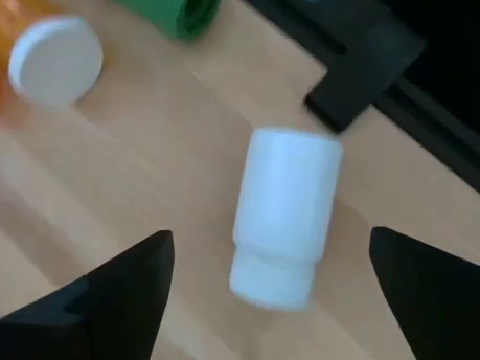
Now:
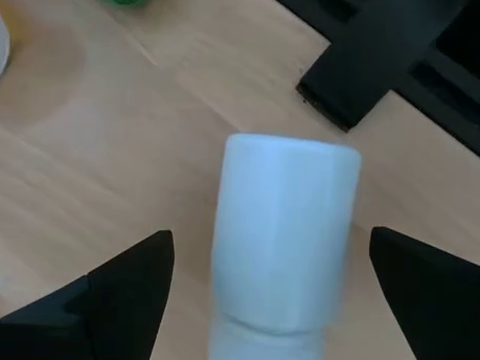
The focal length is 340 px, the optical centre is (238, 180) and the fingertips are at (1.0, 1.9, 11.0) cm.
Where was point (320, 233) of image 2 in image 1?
[310, 199]
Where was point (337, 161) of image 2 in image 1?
[323, 150]
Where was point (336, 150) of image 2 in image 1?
[323, 142]
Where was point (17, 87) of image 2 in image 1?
[103, 93]
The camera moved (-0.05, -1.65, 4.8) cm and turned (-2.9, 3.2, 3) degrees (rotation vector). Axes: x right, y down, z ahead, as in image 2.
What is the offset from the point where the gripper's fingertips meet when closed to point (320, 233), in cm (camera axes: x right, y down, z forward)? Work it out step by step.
Match in image 1: (310, 199)
Lens distortion: small
Without the rotation = (310, 199) rotated by (2.9, -3.2, -3) degrees = (291, 178)
Parallax in y = 178 - 233 = -55 px
Pixels from centre = 178 - 180 = -2 px
Depth = (focal length * move down - pixels from centre * move ahead) / parallax = (340 * (-1.65) - (-2) * 4.8) / (-55) = (-561 - (-9.6)) / (-55) = -551.4 / (-55) = 10.0 cm
Right of the camera = (x - centre x) * depth / focal length = (320 - 238) * 10.0 / 340 = 2.4 cm
Down from the camera = (y - centre y) * depth / focal length = (233 - 180) * 10.0 / 340 = 1.6 cm
Offset = (right, down, depth) - fingertips = (2.4, 1.6, 10.0) - (1.0, 1.9, 11.0) = (1.4, -0.3, -1.0) cm
Would closing now pinch that exact spot? yes
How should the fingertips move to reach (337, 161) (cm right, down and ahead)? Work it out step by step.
Match in image 1: (323, 150)
Lens distortion: small
Without the rotation = (323, 150) rotated by (2.9, -3.2, -3) degrees = (301, 129)
Parallax in x = 301 - 337 = -36 px
Pixels from centre = 301 - 238 = 63 px
Depth = (focal length * move right - pixels from centre * move ahead) / parallax = (340 * (-0.05) - 63 * 4.8) / (-36) = (-17 - 302.4) / (-36) = -319.4 / (-36) = 8.9 cm
Right of the camera = (x - centre x) * depth / focal length = (337 - 238) * 8.9 / 340 = 2.6 cm
Down from the camera = (y - centre y) * depth / focal length = (161 - 180) * 8.9 / 340 = -0.5 cm
Offset = (right, down, depth) - fingertips = (2.6, -0.5, 8.9) - (1.0, 1.9, 11.0) = (1.6, -2.4, -2.1) cm
Would closing now pinch that exact spot? no
